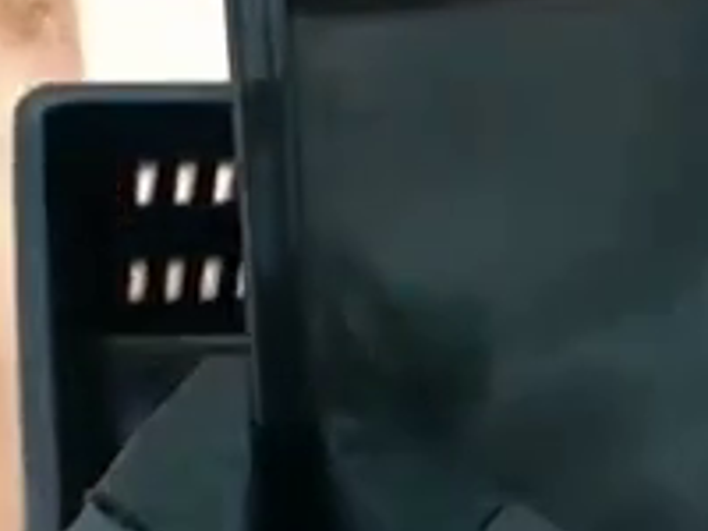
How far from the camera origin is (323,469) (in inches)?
3.33

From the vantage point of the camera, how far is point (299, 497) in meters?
0.090

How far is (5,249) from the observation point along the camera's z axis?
0.789 feet

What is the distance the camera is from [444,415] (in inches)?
5.61

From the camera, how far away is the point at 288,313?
0.299 ft

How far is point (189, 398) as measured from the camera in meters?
0.094

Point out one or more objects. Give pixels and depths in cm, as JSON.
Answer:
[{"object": "side wall", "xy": [260, 419], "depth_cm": 9.1}]
